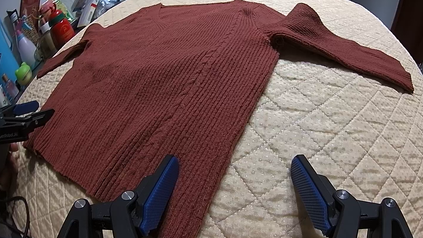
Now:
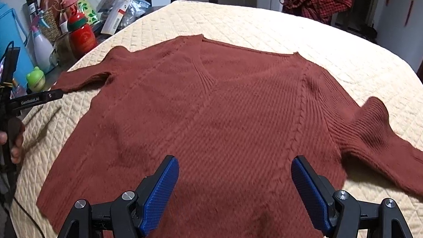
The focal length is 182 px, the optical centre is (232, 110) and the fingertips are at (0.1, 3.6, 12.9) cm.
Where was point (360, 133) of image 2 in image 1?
[286, 24]
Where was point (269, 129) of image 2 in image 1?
[207, 37]
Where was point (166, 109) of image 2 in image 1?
[131, 46]
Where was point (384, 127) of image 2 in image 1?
[313, 22]
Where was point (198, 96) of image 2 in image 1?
[155, 34]
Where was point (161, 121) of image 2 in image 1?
[126, 51]
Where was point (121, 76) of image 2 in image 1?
[97, 40]
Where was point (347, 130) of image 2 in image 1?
[274, 25]
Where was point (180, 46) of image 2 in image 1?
[143, 13]
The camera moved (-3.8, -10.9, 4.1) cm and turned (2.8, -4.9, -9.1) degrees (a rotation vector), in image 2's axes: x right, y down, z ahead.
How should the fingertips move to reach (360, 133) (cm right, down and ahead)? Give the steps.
Match in image 1: (286, 24)
Lens distortion: too large to triangulate
Estimated depth ~ 16.1 cm
Right of the camera ~ 14.0 cm
Down from the camera ~ 2.5 cm
Offset = (right, down, depth) - fingertips = (14.0, 2.5, 16.1) - (0.1, 3.6, 12.9) = (13.9, -1.1, 3.2) cm
If I closed now, would that point be between the fingertips? no
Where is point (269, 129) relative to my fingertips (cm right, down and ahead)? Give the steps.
Match in image 1: (207, 37)
Lens distortion: too large to triangulate
Estimated depth ~ 18.8 cm
Right of the camera = (x - centre x) * depth / focal length = (269 - 232) * 18.8 / 182 = 3.8 cm
Down from the camera = (y - centre y) * depth / focal length = (129 - 110) * 18.8 / 182 = 2.0 cm
Offset = (right, down, depth) - fingertips = (3.8, 2.0, 18.8) - (0.1, 3.6, 12.9) = (3.7, -1.6, 5.9) cm
If I closed now, would that point be between the fingertips? no
